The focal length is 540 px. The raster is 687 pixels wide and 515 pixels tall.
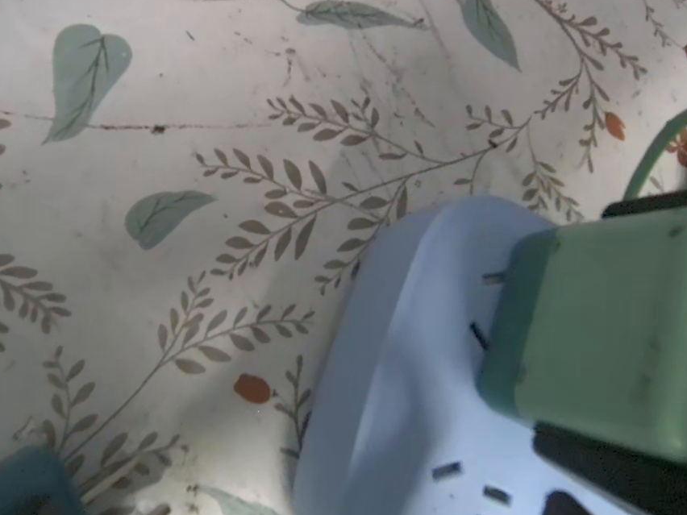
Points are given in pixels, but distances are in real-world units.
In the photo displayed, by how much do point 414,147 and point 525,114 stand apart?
0.150ft

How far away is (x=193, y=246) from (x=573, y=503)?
0.097 metres

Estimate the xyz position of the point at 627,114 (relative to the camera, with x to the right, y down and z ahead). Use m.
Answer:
(0.103, -0.050, 0.206)

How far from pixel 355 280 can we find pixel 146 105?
0.231 ft

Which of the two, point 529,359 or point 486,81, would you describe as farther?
point 486,81

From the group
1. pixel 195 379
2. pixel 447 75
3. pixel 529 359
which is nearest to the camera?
pixel 529 359

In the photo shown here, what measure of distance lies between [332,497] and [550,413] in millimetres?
48

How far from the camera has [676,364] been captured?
0.296 feet

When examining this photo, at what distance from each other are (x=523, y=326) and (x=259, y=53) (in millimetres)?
98

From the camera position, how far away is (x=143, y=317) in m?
0.133

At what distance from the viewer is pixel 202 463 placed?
0.136 m

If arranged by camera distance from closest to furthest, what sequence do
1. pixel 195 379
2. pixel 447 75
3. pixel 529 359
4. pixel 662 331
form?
pixel 662 331 → pixel 529 359 → pixel 195 379 → pixel 447 75

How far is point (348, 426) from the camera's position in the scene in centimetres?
12.4

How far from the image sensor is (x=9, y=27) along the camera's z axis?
126 millimetres

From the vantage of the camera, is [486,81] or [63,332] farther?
[486,81]

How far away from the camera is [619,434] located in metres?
0.095

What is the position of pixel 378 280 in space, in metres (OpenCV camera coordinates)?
(0.008, 0.005, 0.136)

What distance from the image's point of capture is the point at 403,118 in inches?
6.65

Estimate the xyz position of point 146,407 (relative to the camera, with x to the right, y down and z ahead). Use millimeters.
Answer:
(-49, 34, 132)

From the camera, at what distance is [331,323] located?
0.502 feet

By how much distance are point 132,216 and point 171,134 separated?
0.023 m

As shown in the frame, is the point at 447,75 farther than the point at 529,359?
Yes

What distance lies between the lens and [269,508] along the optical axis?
14.2 centimetres
